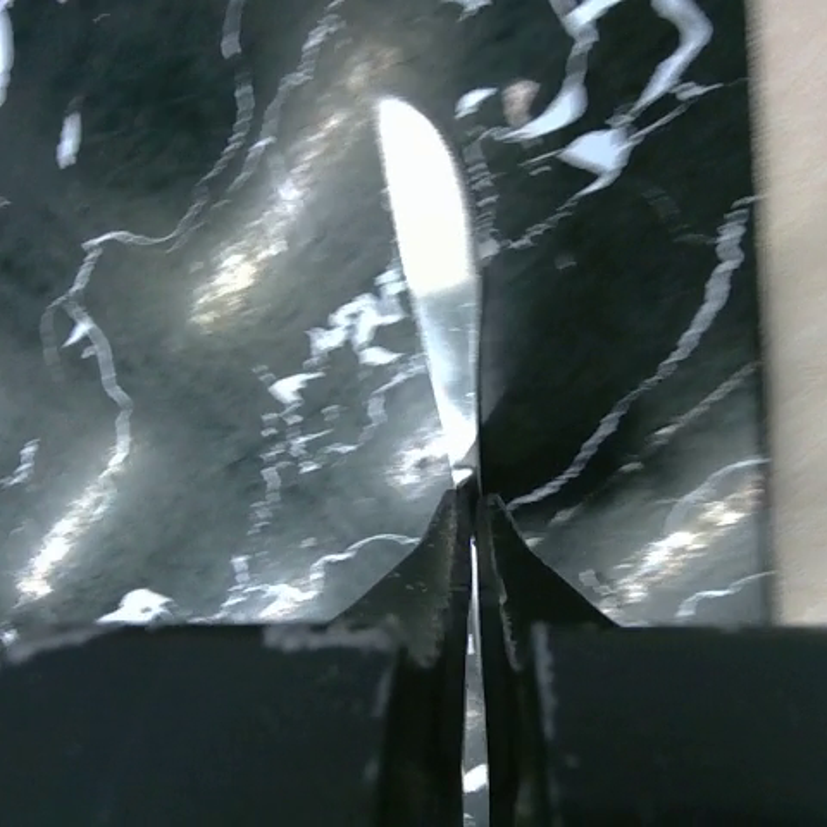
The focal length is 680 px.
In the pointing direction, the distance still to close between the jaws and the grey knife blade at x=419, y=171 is 37 mm.
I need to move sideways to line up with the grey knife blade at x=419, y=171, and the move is 10 mm to the left.
